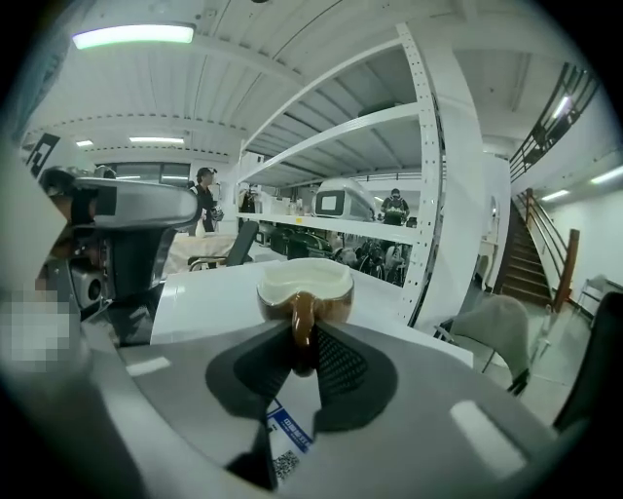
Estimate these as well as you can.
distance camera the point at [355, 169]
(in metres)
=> roughly 1.036 m
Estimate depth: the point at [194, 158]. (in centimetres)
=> roughly 338.7 cm
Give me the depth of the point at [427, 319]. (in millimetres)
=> roughly 683 mm
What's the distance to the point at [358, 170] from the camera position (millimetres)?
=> roughly 1056 mm
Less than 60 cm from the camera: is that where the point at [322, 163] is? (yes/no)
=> no
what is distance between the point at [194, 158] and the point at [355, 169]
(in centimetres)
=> roughly 494.5 cm
